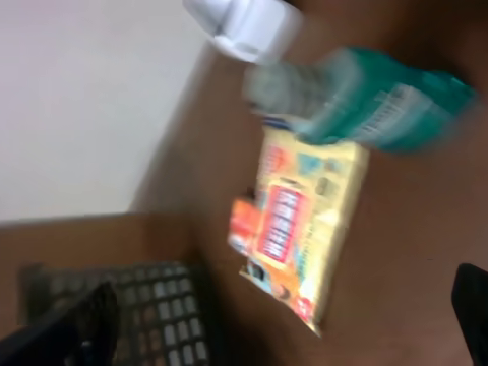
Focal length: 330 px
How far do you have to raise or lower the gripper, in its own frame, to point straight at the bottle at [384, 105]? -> up: 3.1 centimetres
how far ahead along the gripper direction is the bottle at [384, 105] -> 12.9 centimetres
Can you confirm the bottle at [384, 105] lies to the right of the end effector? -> yes
